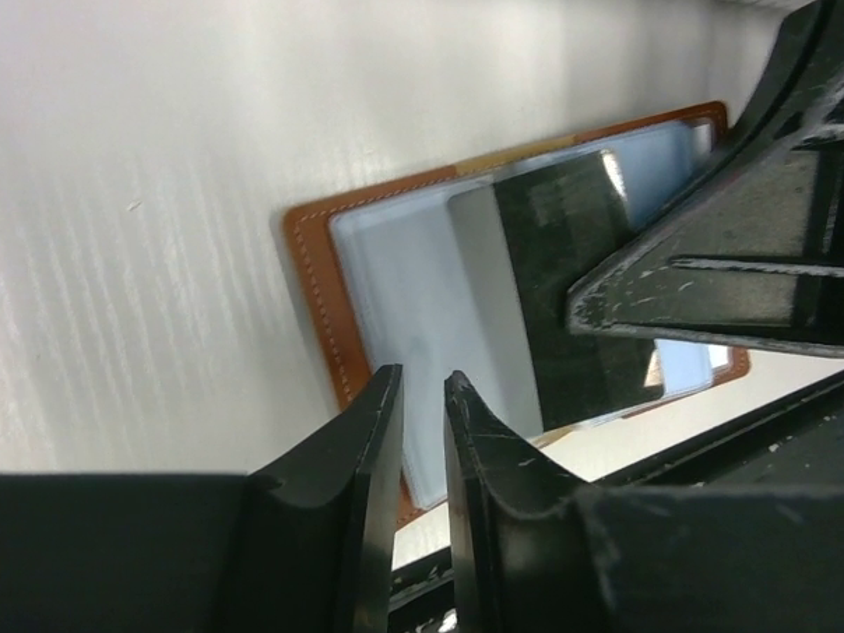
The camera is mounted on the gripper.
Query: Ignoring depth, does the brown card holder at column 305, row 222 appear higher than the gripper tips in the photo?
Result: Yes.
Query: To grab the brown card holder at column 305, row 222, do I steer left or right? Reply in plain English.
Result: To center on the brown card holder at column 305, row 222, the arm must translate left.
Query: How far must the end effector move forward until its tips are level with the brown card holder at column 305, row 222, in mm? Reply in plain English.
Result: In the pointing direction, the distance still to close between the jaws and the brown card holder at column 305, row 222 is 35 millimeters.
